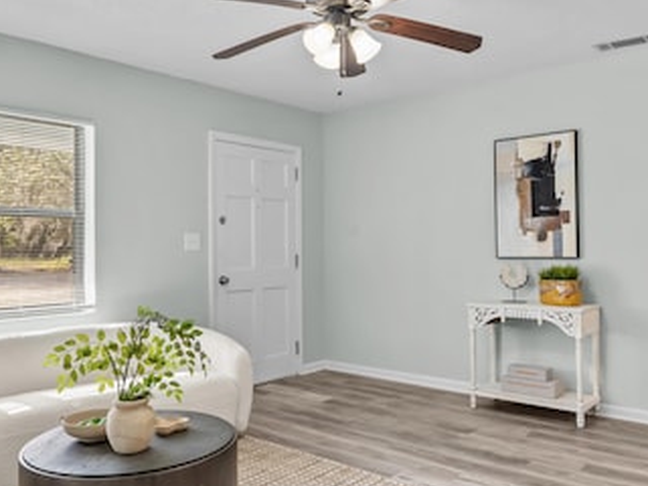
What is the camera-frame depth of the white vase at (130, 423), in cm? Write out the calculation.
Edge pixels: (130, 400), (130, 454)
Real span parallel to the image plane ~ 19.3 cm
Span in pixels = 454 - 400 = 54 px
Focal length ~ 640 px
Distance = focal length * real span / span in pixels = 640 * 19.3 / 54 = 228.7 cm
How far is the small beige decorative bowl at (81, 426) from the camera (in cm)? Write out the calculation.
Edge pixels: (60, 423), (105, 423)
Real span parallel to the image plane ~ 16.8 cm
Span in pixels = 105 - 60 = 45 px
Distance = focal length * real span / span in pixels = 640 * 16.8 / 45 = 238.9 cm
